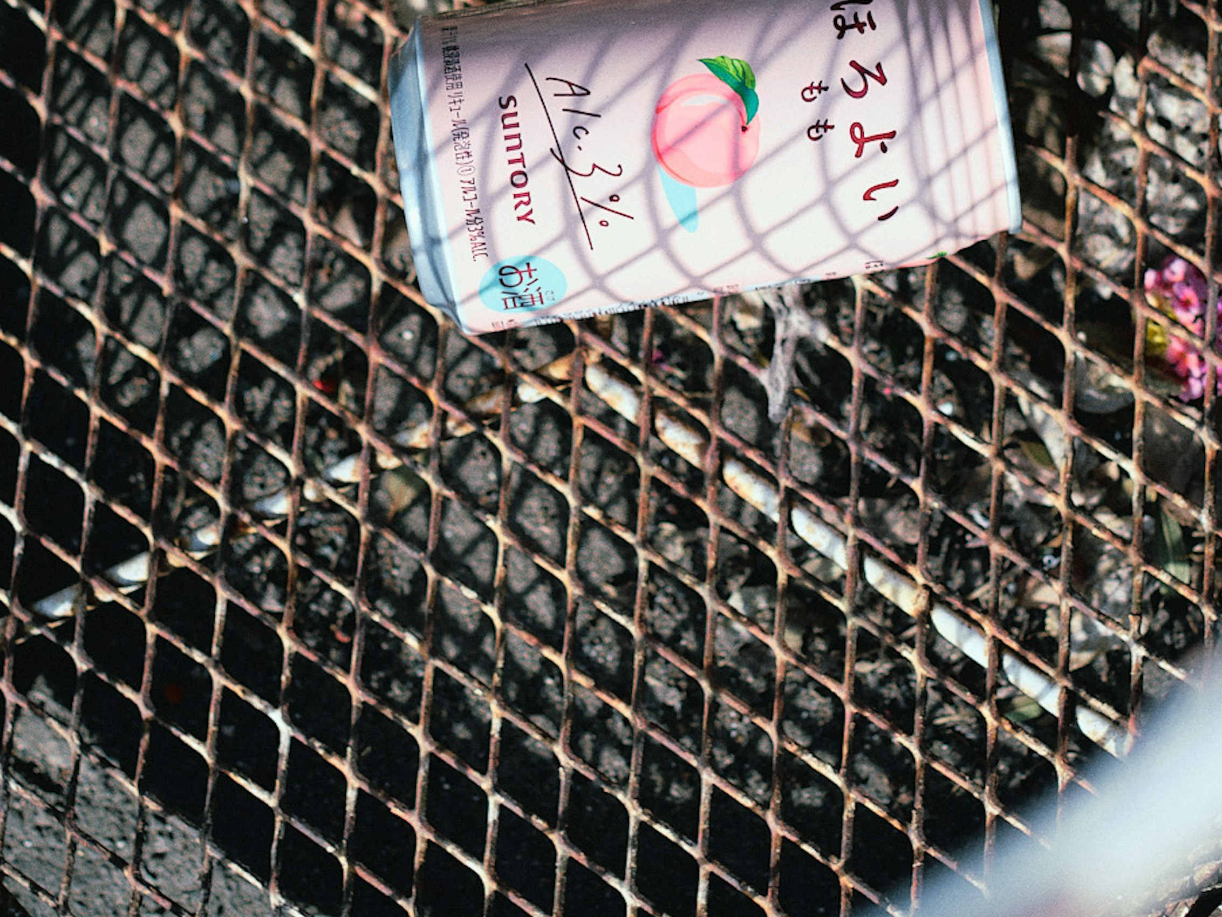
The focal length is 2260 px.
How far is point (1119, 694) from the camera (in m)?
0.54
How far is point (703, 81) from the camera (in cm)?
44.9
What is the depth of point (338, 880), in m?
0.57
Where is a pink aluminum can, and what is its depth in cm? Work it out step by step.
Position in the image: (700, 135)
Edges: (402, 185), (998, 91)
Size in pixels = sqrt((998 - 402)^2 + (185 - 91)^2) = 603 px
Physical size ≈ 12.0 cm
Depth = focal length * physical size / size in pixels = 2260 * 12.0 / 603 = 45.0 cm
